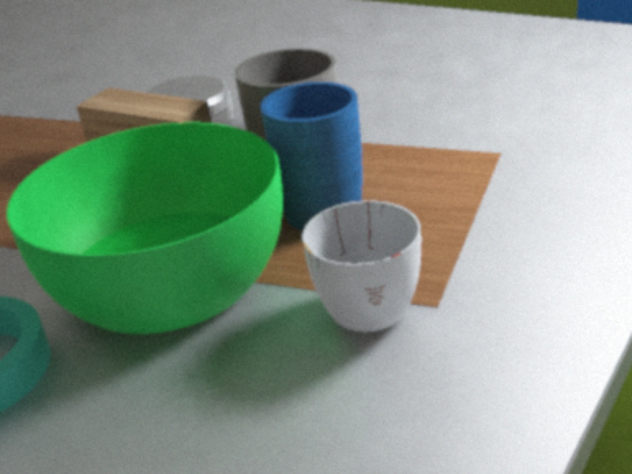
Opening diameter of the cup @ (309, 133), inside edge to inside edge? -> 6.3 cm
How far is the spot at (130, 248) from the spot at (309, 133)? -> 16.1 cm
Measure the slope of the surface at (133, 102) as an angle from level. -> 0 deg
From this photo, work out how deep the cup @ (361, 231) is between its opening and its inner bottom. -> 5.4 cm
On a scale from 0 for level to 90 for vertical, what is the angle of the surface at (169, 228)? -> 0 deg
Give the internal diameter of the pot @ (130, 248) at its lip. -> 17.6 cm
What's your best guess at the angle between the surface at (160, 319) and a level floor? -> 62 deg
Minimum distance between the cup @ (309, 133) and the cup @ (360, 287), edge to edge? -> 5.9 cm
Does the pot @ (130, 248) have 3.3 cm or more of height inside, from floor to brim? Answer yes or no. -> Yes
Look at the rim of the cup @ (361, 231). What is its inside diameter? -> 7.0 cm
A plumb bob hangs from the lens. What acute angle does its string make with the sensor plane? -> 32 deg
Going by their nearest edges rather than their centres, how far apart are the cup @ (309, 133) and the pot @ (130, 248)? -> 0.5 cm
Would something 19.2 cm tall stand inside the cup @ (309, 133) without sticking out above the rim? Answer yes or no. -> No
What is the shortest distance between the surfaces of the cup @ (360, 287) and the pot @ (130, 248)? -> 2.8 cm
